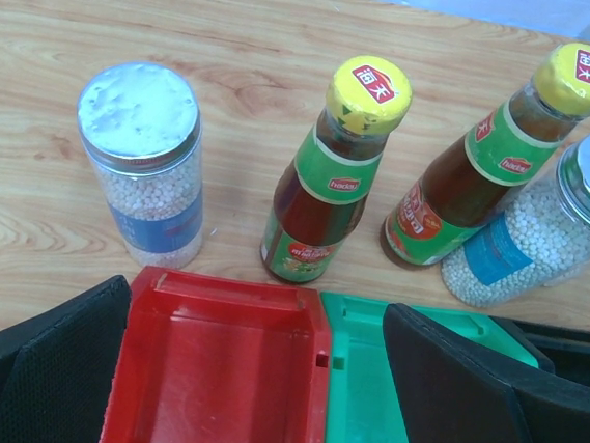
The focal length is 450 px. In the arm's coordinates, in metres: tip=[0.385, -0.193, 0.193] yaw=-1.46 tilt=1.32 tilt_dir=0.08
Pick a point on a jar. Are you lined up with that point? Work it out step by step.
Jar: pixel (137, 103)
Spot straight below the gripper: (229, 388)
Gap right in the picture ≈ -0.056 m
Gap up in the picture ≈ 0.106 m
Picture right, in the arm's axes = (cos(yaw), sin(yaw)) = (cos(-1.46), sin(-1.46)) = (0.111, -0.994)
Picture up, in the arm's axes = (-sin(yaw), cos(yaw)) = (0.994, 0.111)
Move = gap right * picture right + gap up * picture up = -0.056 * (0.111, -0.994) + 0.106 * (0.994, 0.111) = (0.099, 0.067) m
New position = tip + move = (0.385, -0.193) + (0.099, 0.067) = (0.484, -0.126) m
Distance to move = sqrt(0.099^2 + 0.067^2) = 0.120 m
Lined up (within 0.02 m)? 0.120 >= 0.02, so no
